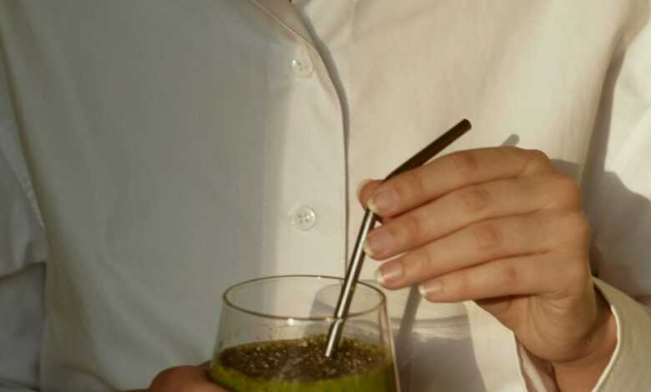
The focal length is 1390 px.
- Between the metal straw near <369, 226> and the surface at <205, 156>, what's the distance? Give it in inches. A rough figure will do. Answer in JSON.
- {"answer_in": 9}
- Which has the larger depth value, the metal straw near <369, 226> or the surface at <624, 230>? Answer in JSON.
- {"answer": "surface at <624, 230>"}
- Can you tell how far the glass rim near <294, 318> is from the camera? Give it in inches. A rough figure will do. Answer in JSON.
- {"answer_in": 22}
- Which is the more distant of the surface at <205, 156> and the surface at <480, 198>? Answer in JSON.
- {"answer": "surface at <205, 156>"}
- Depth to the surface at <380, 238>, please. Give it in inches. A rough figure will do. Answer in JSON.
- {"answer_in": 23}
- What's the distance between the glass rim near <294, 318> and the surface at <380, 238>? Give it in inches. A rough figure will do. Answer in JSON.
- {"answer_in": 2}
- Report the point-to-point distance between the surface at <624, 230> and the surface at <480, 198>. Give it in inches. A rough figure will do. Answer in JSON.
- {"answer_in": 7}
